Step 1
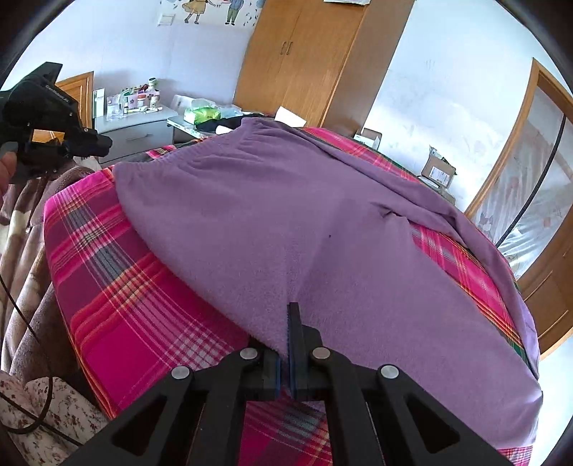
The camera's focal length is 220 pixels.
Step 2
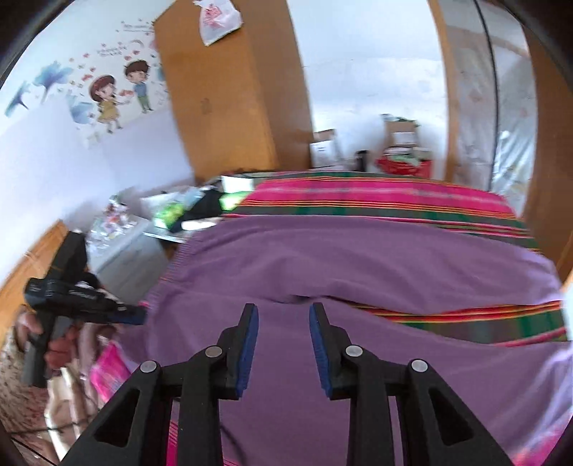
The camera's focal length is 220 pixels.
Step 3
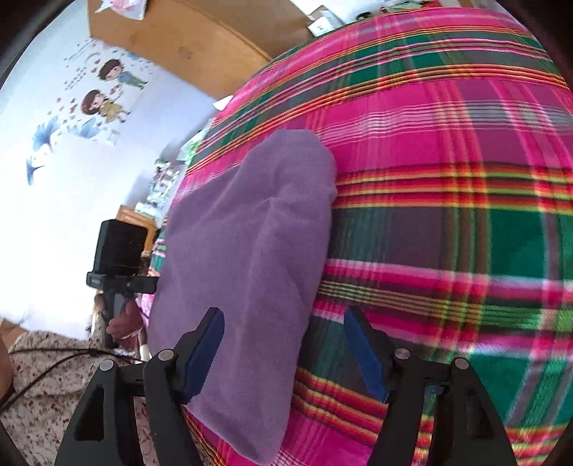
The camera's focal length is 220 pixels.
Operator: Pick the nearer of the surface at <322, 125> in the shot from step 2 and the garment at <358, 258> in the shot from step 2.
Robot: The garment at <358, 258> in the shot from step 2
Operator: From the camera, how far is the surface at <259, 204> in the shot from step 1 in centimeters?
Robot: ~19.9 cm
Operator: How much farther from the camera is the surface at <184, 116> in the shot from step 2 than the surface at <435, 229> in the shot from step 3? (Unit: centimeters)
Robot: 112.5 cm
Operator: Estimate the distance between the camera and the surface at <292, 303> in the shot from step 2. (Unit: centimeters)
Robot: ~26.6 cm
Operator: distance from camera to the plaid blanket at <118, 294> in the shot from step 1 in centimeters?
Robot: ~11.3 cm
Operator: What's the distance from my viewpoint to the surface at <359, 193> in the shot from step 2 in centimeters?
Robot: ~49.4 cm
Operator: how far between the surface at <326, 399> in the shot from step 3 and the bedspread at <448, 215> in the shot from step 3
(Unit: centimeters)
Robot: ~13.6 cm
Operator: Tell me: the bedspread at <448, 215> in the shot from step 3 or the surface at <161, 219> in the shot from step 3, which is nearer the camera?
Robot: The bedspread at <448, 215> in the shot from step 3
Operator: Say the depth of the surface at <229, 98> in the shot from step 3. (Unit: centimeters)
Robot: ~63.9 cm
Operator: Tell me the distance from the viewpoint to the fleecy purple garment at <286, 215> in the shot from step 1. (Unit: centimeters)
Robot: ~19.7 cm
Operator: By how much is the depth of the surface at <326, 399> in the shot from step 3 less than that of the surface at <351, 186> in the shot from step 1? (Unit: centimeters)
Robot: 17.5 cm
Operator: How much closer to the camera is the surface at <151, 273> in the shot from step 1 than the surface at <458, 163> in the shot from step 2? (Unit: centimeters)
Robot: 102.6 cm
